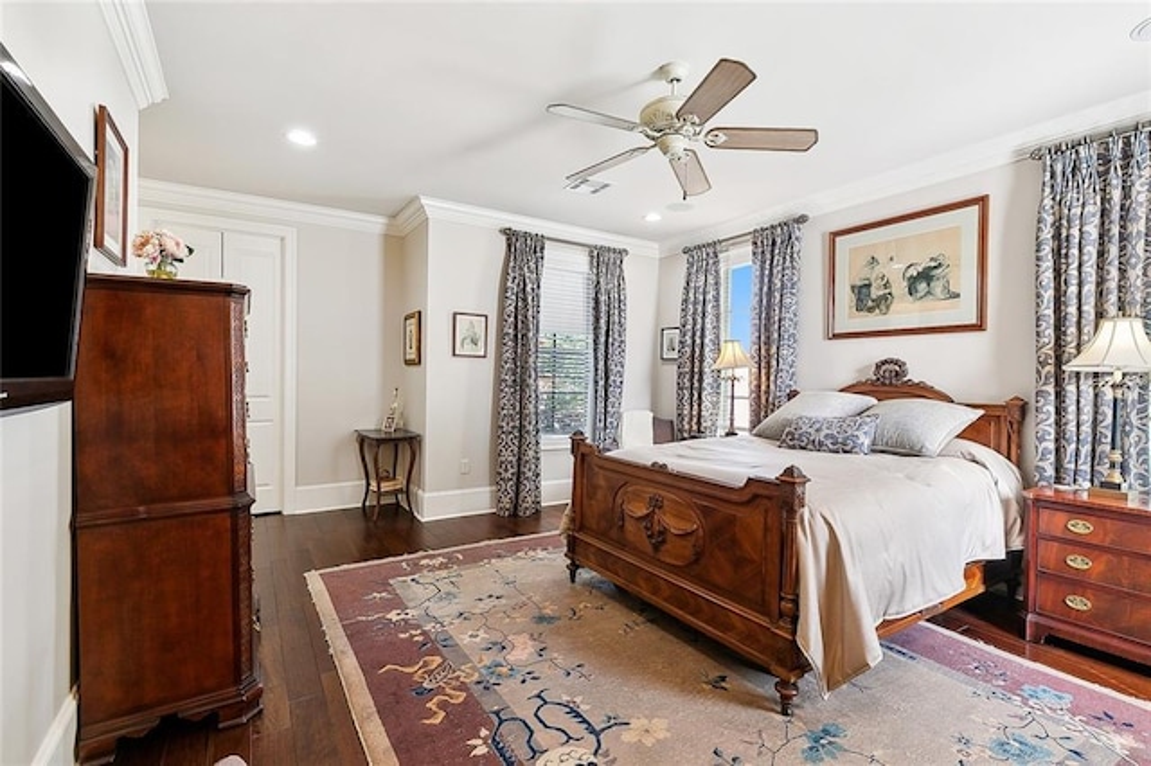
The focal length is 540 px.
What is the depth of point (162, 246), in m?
2.08
